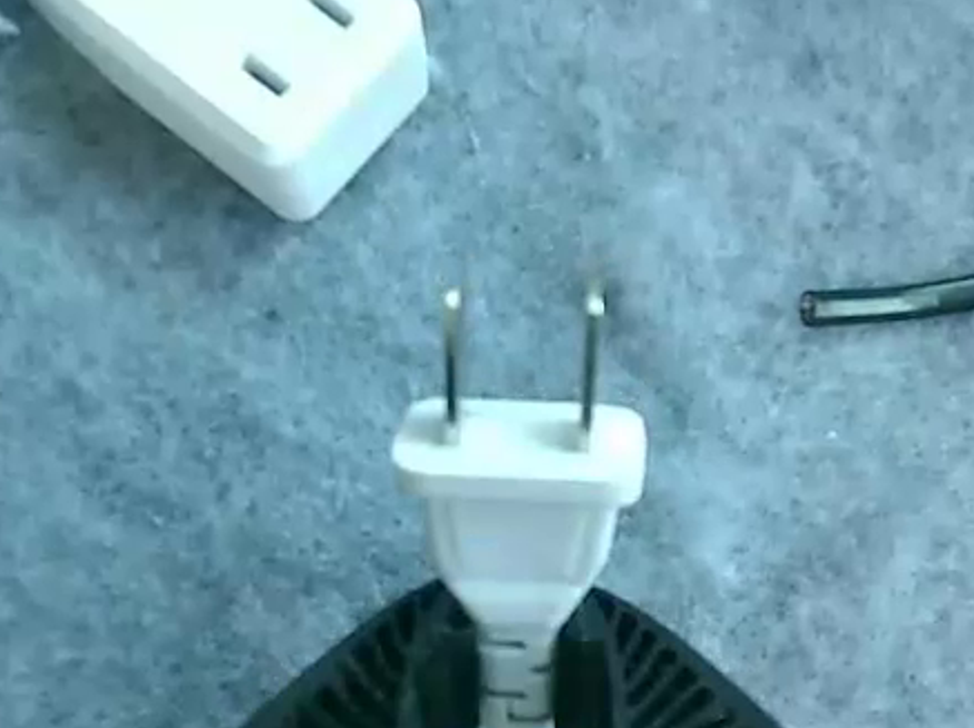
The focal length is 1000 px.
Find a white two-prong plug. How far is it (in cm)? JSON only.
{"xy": [527, 484], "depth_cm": 9.9}
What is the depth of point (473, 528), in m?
0.104
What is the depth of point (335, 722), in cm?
9.8
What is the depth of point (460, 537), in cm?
10.5
